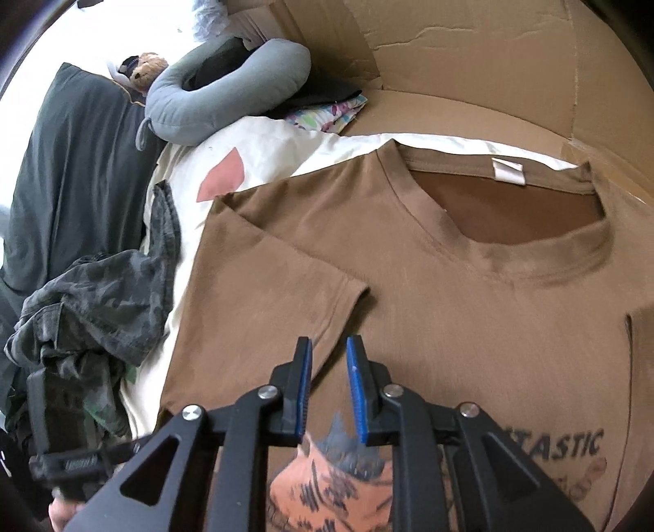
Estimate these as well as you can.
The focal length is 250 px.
Prompt: Could you estimate how far point <289, 164> is from the camera? [centimeters]
Response: 24.8 centimetres

Prompt: Could you estimate how far point <174, 317> is from the camera? [centimeters]
Response: 22.7 centimetres

Prompt: Could you estimate how far point <509, 412> is from the camera? [centimeters]
Response: 8.7 centimetres

Prompt: Could you estimate how far point <297, 412> is from the camera? [centimeters]
Response: 7.1 centimetres

Prompt: Could you estimate how far point <406, 204> is from the camera? [centimeters]
Response: 16.7 centimetres

Prompt: Could you estimate how far point <251, 324> is from the camera? [centimeters]
Response: 18.0 centimetres

Prompt: Can you tell how far point <164, 388> is from the camera? [centimeters]
Response: 17.8 centimetres

Prompt: Compute the norm of the vector from point <174, 317> to point <406, 204>. [centimeters]
Response: 24.4 centimetres

